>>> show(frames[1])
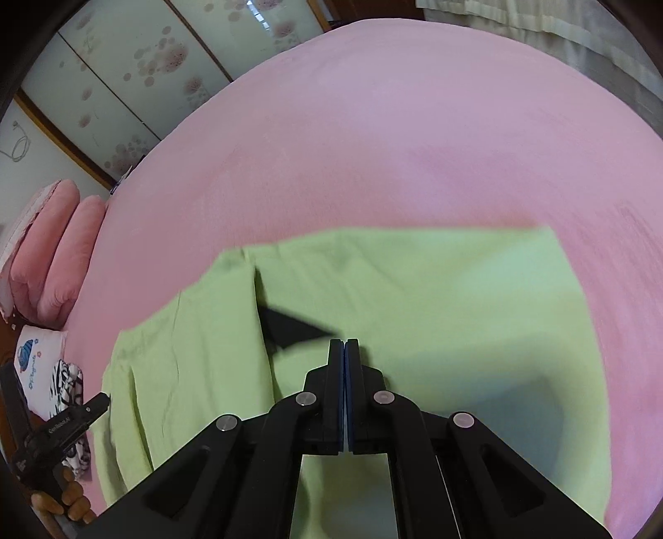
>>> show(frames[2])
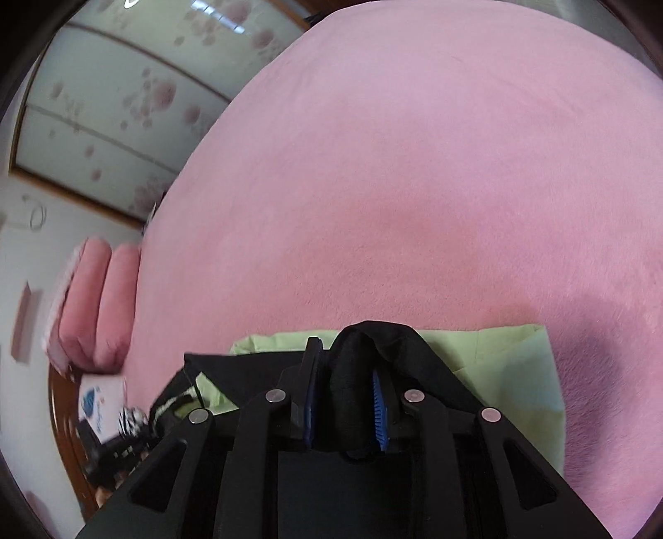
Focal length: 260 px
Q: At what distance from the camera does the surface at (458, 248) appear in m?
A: 0.160
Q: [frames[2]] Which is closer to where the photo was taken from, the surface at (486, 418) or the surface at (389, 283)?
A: surface at (486, 418)
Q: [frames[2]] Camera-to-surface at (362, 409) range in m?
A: 0.088
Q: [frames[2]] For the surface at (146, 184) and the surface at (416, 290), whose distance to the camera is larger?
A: surface at (146, 184)
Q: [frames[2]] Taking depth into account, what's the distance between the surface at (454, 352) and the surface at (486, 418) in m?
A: 0.066
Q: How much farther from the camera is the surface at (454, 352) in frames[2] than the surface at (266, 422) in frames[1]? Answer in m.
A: 0.059
